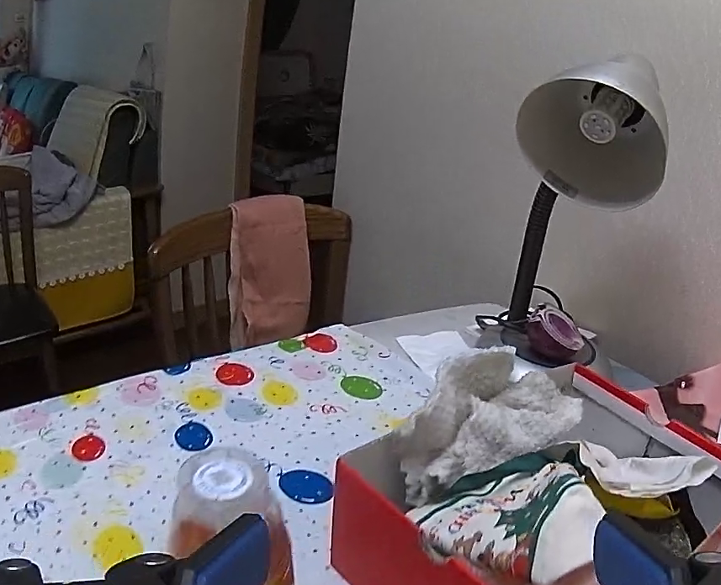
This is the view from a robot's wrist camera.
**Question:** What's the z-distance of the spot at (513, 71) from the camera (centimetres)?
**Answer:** 95.1 cm

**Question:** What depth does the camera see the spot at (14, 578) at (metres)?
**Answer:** 0.082 m

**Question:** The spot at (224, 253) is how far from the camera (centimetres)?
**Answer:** 124.3 cm

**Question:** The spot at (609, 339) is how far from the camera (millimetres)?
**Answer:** 899 mm

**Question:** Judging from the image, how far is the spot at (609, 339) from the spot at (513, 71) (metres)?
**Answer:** 0.452 m

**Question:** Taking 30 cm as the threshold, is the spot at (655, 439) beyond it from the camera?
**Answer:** yep

